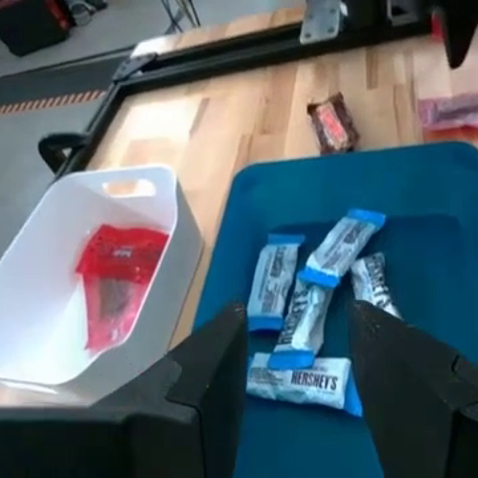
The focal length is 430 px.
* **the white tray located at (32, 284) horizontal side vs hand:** left
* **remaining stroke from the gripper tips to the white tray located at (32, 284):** 9.5 in
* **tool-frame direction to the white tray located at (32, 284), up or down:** down
